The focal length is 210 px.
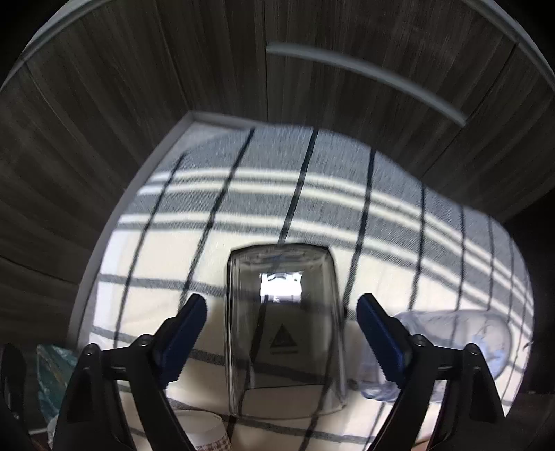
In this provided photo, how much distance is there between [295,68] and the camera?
0.46 meters

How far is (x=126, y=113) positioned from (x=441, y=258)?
33.03 inches

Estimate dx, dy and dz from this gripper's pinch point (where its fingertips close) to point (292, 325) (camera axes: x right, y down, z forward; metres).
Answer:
(0.007, 0.025, 0.015)

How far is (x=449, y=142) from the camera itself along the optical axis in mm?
431

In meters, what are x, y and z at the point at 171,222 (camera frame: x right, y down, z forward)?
(-0.095, -0.013, 0.168)

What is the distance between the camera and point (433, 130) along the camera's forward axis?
17.10 inches

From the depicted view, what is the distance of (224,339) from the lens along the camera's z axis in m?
0.14

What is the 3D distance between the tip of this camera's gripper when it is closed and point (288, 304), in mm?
23

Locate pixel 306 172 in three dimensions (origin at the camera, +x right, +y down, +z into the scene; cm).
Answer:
(2.3, -5.9, 18.6)

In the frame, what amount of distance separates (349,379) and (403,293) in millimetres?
81

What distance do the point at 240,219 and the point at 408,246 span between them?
14.6 cm

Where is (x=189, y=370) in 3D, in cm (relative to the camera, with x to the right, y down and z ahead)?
(-7.0, 10.0, 12.9)

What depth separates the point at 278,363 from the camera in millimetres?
134

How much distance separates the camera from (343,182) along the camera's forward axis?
0.602ft

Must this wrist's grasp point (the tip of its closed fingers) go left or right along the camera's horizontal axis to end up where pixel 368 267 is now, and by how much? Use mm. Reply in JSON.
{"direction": "right", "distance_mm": 68}

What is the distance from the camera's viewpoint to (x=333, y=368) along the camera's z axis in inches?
5.23

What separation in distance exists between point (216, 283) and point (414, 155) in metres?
0.69

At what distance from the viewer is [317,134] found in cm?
20.4

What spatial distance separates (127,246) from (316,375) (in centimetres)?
19.3

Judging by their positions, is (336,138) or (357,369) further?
(336,138)

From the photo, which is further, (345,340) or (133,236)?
(133,236)

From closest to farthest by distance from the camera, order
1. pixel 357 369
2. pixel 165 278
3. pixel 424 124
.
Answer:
pixel 357 369 < pixel 165 278 < pixel 424 124

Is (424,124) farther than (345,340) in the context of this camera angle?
Yes

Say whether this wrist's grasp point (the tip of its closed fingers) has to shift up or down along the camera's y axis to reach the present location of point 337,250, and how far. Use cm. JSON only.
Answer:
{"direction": "up", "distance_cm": 2.7}

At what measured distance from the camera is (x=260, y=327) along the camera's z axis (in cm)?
14.3

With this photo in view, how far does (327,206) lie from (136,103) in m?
0.74

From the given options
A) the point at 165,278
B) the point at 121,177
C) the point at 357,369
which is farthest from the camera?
the point at 121,177
